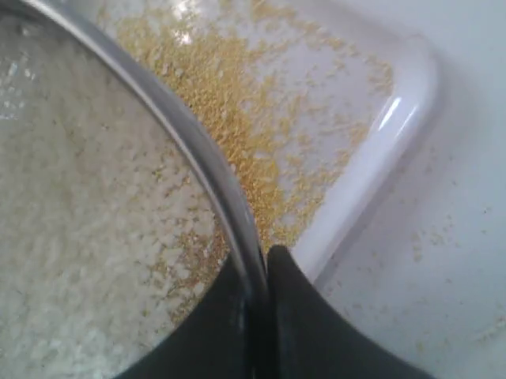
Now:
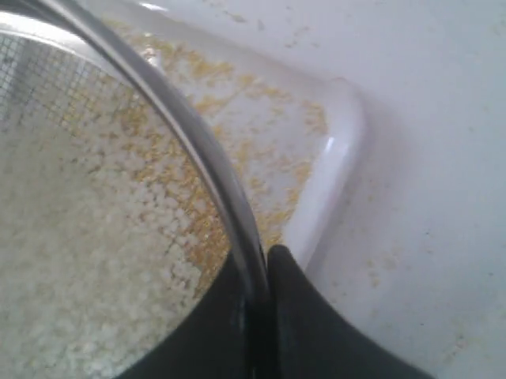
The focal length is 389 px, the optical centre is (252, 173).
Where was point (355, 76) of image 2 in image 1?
[433, 33]
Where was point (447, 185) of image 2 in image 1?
out of view
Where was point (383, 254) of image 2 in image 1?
[432, 230]
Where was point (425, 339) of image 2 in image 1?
[462, 320]
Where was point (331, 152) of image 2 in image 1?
[393, 116]
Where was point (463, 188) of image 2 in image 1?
out of view
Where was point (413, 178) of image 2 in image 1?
[478, 153]
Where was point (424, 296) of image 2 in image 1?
[469, 277]
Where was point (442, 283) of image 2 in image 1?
[490, 266]
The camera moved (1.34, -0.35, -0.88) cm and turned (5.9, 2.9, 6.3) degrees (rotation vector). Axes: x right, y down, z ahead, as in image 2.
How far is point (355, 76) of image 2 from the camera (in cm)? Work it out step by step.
In image 1: (433, 33)
Lens distortion: small
Corrected for the turn = (433, 33) rotated by (-5.9, -2.9, -6.3) degrees = (391, 62)
Shift in x = 391 − 355 = 36 px
Pixels from centre = 391 − 252 = 139 px
Depth = (focal length × move right − pixels from centre × move ahead) ÷ shift = (389 × 1.34 − 139 × (-0.88)) ÷ 36 = (521.26 − (-122.32)) ÷ 36 = 643.58 ÷ 36 = 17.9 cm
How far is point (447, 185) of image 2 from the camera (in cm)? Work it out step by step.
In image 1: out of view, so can't triangulate
Depth ≈ 18.5 cm
